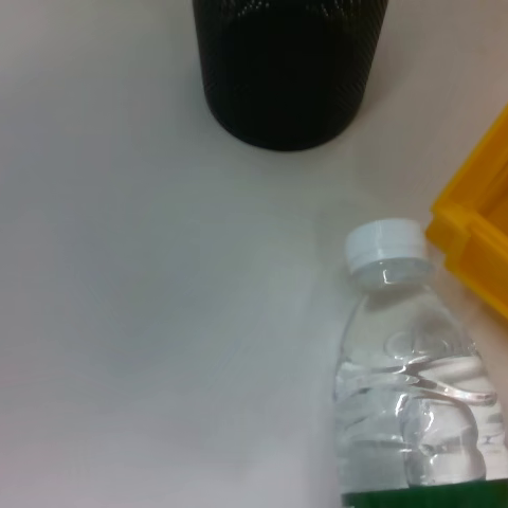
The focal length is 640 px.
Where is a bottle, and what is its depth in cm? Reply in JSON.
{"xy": [421, 433], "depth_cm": 21.7}
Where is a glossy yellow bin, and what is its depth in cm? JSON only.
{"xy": [499, 238], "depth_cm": 22.6}
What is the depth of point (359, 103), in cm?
31.0
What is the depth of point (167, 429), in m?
0.259
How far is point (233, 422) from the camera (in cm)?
26.1
